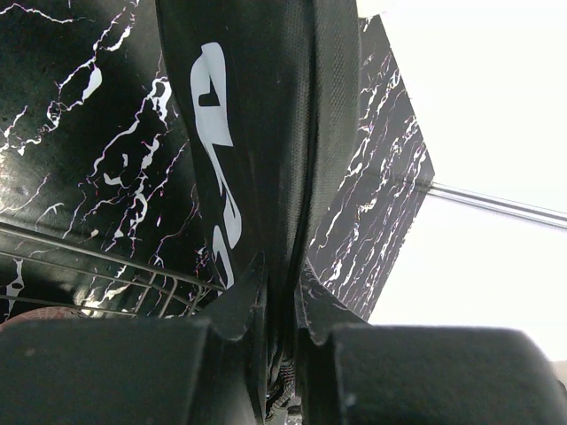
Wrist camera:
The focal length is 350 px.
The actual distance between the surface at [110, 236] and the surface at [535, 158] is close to 0.718 m.
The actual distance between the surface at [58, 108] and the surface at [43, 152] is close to 0.034 m.
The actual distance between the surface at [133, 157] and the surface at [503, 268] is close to 0.825 m.
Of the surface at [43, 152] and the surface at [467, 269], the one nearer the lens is the surface at [43, 152].
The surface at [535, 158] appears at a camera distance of 0.638 m.
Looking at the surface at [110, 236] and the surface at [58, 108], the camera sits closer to the surface at [58, 108].
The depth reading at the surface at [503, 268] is 0.792 m.
